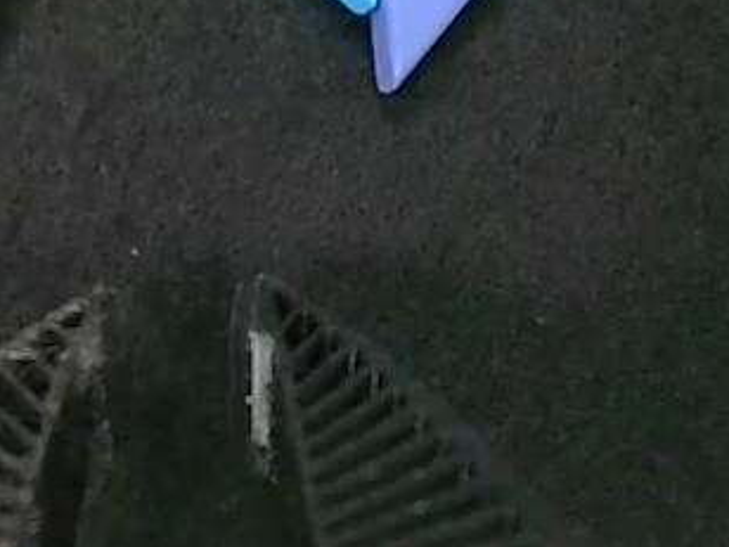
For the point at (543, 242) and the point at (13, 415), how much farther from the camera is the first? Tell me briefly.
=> Estimated 43mm.
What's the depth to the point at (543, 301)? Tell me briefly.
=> Close to 155mm.
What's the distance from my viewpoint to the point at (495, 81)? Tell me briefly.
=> Around 151mm.
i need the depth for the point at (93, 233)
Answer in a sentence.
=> It's about 139mm away.
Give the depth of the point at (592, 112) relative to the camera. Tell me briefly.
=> Around 155mm.
